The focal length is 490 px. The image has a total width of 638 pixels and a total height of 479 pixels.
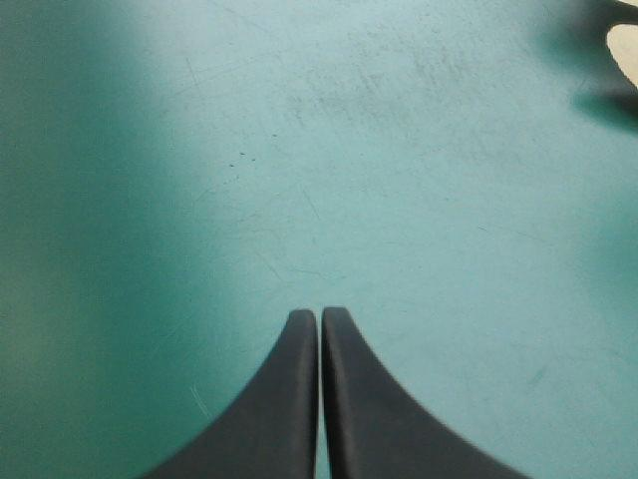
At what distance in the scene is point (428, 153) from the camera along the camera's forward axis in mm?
371

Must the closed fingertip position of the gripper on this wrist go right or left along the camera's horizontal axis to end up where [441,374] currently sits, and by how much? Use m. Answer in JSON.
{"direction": "right", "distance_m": 0.069}

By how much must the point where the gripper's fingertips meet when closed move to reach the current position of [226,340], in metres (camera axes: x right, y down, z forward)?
(-0.053, 0.042, 0.167)

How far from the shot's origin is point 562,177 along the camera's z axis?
357 mm

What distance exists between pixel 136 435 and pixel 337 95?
0.283m

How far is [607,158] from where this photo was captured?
0.368 metres

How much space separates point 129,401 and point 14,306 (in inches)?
3.82

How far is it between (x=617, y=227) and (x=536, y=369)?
12.4 centimetres

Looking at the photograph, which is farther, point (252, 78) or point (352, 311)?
point (252, 78)

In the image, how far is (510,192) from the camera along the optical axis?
350 mm

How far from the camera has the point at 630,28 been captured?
439 mm

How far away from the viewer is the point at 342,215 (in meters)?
0.338

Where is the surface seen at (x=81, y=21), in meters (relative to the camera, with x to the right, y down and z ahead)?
(-0.217, -0.180, 0.464)

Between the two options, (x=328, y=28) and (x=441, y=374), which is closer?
(x=441, y=374)

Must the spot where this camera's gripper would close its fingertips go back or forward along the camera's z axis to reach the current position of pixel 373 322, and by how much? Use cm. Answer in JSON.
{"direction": "forward", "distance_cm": 17.4}

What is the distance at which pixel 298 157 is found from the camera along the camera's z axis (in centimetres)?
36.8

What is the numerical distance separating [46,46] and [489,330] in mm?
431

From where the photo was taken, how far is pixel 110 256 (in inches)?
12.55

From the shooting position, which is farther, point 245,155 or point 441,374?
point 245,155

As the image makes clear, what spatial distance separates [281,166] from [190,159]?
2.67 inches

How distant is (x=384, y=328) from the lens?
292 mm

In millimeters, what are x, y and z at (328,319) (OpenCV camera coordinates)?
(3, 23, 109)

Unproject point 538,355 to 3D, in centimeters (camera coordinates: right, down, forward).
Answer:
(12.7, 8.0, 28.3)

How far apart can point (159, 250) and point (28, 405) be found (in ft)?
0.359

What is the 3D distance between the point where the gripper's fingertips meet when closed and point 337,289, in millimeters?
187
